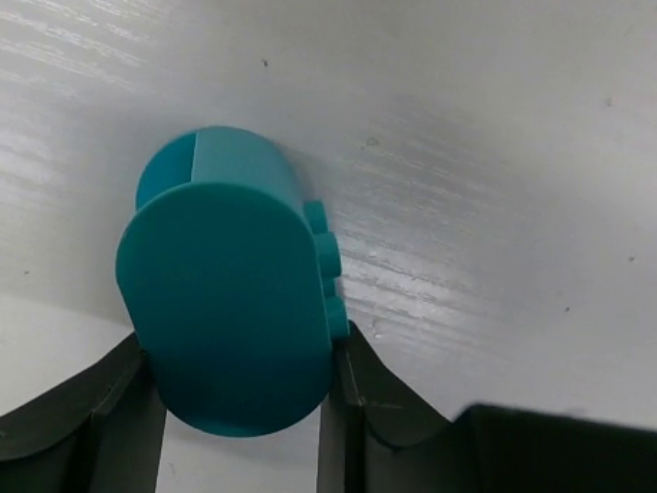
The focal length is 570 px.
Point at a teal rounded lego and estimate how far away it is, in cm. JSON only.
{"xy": [227, 289], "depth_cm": 10.7}
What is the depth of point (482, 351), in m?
0.16
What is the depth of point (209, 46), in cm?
11.6
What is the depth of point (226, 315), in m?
0.11
